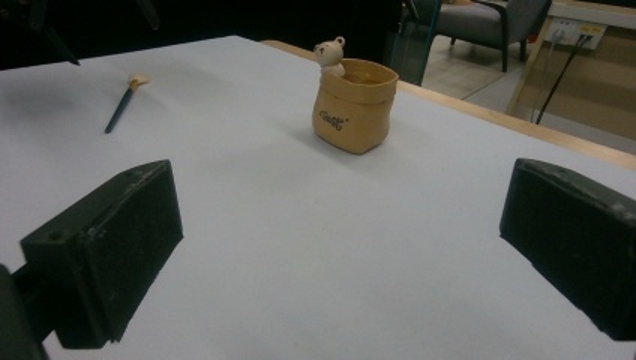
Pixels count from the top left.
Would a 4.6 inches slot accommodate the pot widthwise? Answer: yes
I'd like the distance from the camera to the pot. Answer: ~12.3 inches
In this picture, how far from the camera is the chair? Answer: ~109.7 inches
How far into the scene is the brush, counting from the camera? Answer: ~16.2 inches
